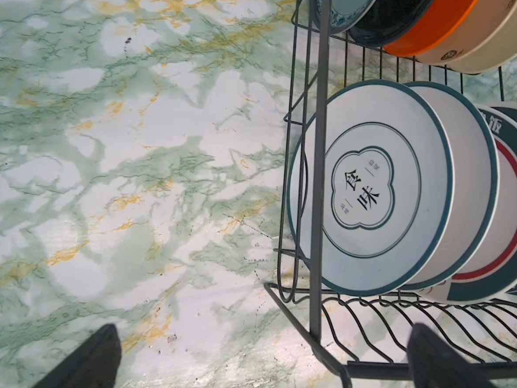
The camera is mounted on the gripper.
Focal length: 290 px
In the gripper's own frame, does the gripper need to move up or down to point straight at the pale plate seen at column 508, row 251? down
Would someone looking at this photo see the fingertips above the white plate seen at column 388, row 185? no
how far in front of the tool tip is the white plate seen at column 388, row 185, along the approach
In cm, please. 15.5 cm
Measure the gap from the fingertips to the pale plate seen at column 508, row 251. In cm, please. 24.5 cm
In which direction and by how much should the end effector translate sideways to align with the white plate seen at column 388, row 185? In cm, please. right: 10.9 cm
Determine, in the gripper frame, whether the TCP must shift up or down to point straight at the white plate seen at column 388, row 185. down
